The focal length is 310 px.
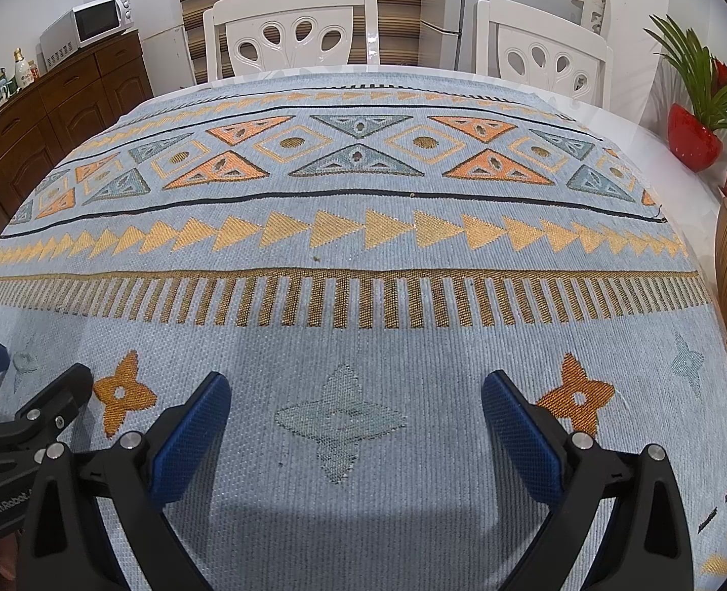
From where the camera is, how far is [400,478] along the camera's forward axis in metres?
0.092

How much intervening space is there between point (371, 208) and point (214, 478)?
0.490ft

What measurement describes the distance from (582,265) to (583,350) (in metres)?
0.056

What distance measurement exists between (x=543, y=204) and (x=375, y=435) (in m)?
0.174

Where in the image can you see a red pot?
[696, 142]

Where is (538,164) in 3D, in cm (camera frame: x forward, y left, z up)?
(20.0, -13.6, 10.0)

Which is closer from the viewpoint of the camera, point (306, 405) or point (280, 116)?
point (306, 405)

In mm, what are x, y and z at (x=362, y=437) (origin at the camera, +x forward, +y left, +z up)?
(101, 0, -49)

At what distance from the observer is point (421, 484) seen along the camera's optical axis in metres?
0.091

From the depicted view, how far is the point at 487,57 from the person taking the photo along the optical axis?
17.64 inches

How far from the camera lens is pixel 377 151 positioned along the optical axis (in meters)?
0.203

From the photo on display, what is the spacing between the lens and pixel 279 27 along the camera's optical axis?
443 mm

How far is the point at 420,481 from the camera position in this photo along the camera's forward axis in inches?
3.58

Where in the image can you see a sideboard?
(50,122)

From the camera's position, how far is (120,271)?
142 millimetres

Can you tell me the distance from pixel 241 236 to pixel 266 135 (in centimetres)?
11.4

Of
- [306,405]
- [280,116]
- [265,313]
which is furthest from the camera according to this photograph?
[280,116]

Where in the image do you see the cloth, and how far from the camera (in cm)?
[354, 537], 7.9 cm

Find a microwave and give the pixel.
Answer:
(96, 21)

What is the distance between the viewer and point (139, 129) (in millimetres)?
259
